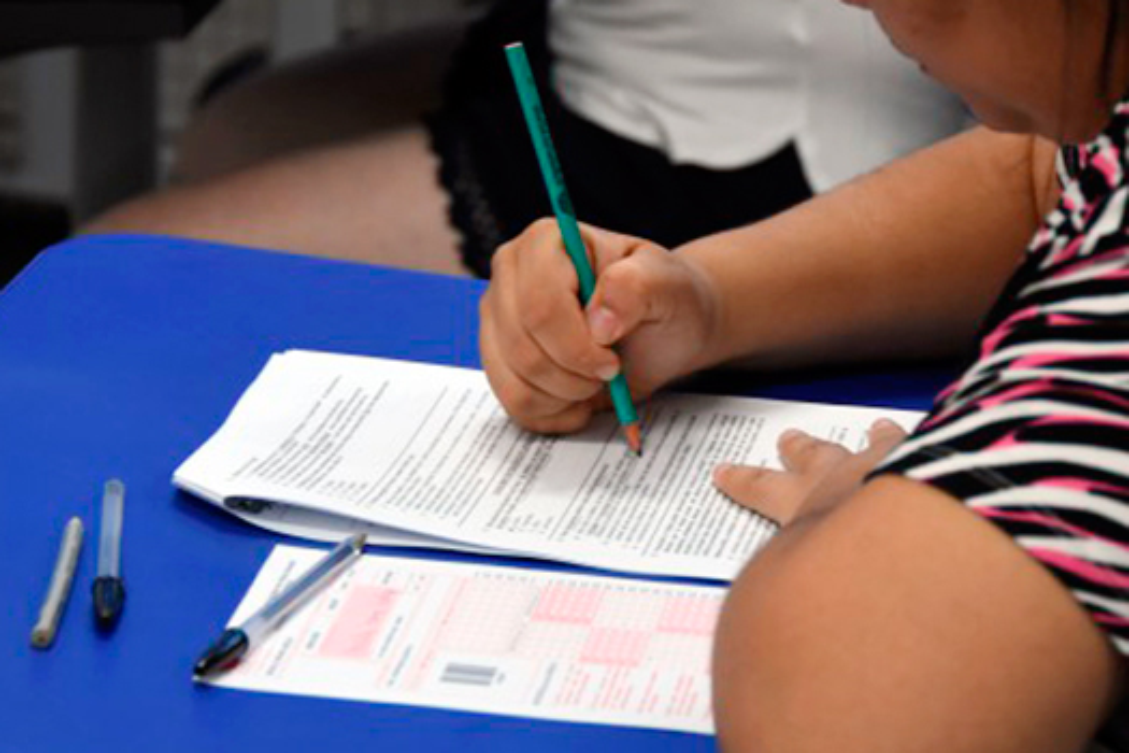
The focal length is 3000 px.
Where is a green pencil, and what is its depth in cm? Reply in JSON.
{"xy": [566, 220], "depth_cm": 123.6}
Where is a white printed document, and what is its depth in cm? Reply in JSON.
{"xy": [497, 467], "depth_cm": 122.3}
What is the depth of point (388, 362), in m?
1.306
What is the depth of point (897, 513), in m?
0.973
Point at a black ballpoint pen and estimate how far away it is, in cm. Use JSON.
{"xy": [276, 609], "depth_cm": 111.2}
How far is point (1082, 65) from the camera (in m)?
1.001
